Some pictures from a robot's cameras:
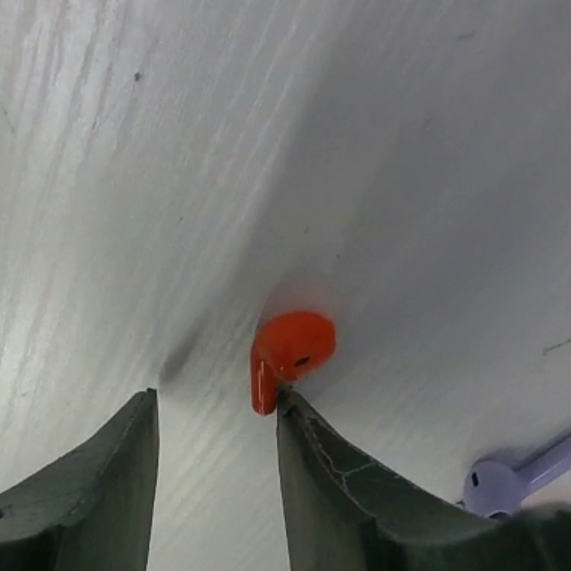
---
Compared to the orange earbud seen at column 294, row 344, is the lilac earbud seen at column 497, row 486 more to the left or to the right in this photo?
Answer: right
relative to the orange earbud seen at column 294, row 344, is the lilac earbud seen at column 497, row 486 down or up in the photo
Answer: down
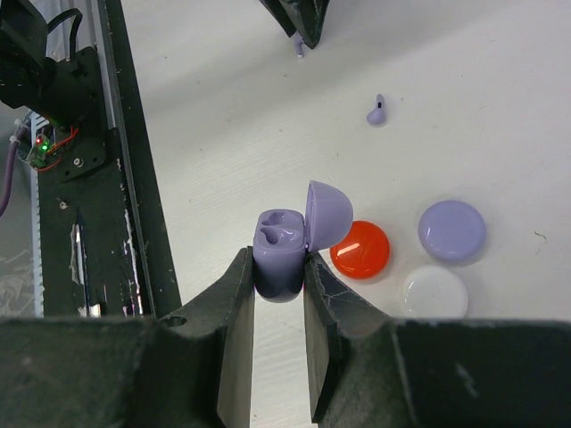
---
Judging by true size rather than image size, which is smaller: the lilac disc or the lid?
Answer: lid
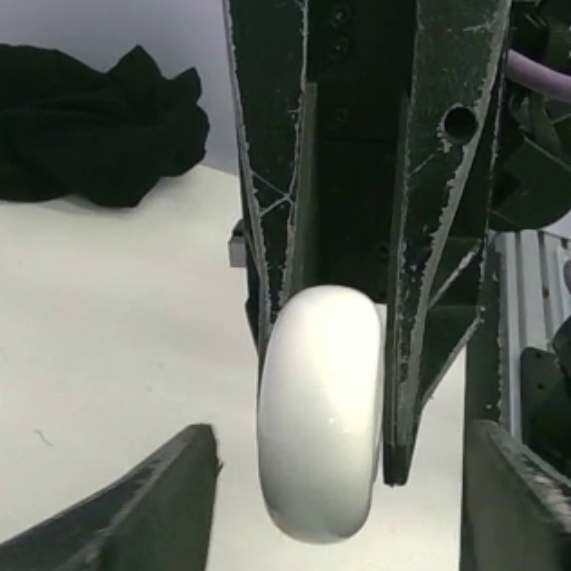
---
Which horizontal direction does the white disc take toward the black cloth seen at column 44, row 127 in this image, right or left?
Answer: left
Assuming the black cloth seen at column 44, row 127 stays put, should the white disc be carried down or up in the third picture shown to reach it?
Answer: up
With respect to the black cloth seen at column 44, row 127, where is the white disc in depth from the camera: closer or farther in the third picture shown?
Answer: closer
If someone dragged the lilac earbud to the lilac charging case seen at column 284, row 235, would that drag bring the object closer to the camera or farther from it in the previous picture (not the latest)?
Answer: closer
